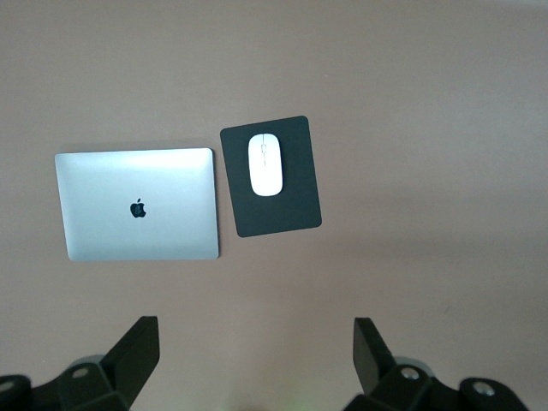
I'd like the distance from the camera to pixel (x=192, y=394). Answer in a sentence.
Pixel (x=192, y=394) is at a depth of 696mm.

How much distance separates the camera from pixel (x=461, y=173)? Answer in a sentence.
Measured from the camera, pixel (x=461, y=173) is 608mm away.

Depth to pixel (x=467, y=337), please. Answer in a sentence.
The camera sees pixel (x=467, y=337) at a depth of 656mm.

